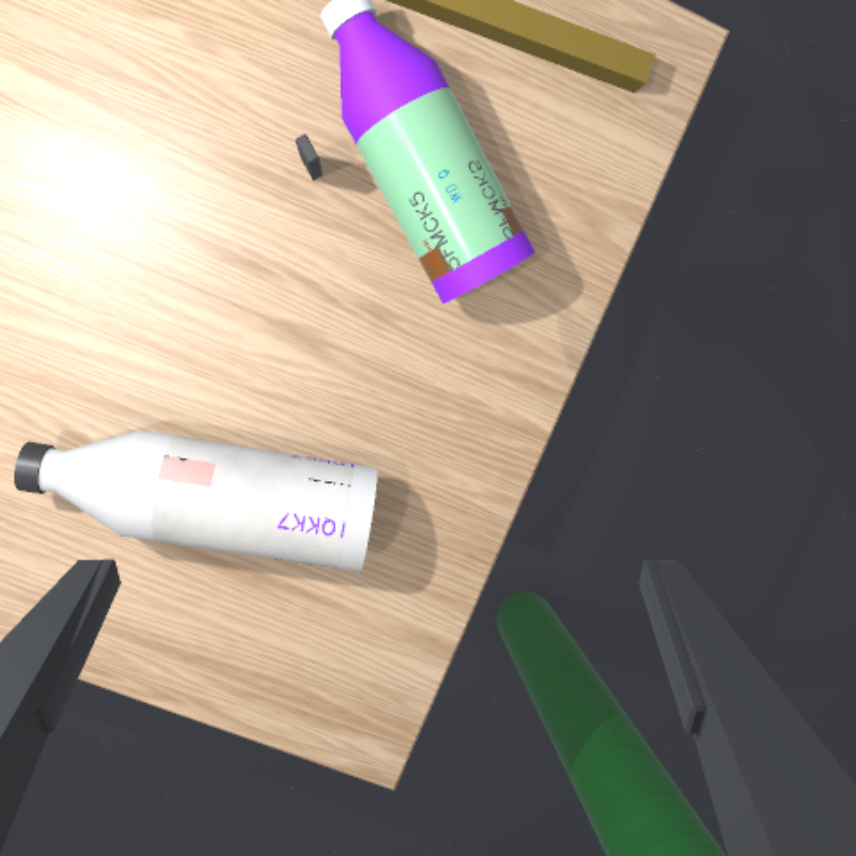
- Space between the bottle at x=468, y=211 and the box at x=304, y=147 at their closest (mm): 25 mm
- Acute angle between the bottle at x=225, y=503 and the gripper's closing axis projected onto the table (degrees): 10 deg
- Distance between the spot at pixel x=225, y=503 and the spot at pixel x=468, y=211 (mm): 218 mm
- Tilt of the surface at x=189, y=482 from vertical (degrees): 67 deg
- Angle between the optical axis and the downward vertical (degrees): 9 deg
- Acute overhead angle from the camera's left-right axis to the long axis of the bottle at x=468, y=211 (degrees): 61 deg
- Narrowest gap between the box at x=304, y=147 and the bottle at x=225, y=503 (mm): 170 mm
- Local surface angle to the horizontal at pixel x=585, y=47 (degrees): 1 deg
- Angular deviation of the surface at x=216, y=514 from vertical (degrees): 84 deg
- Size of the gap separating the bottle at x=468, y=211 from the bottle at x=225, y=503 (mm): 110 mm
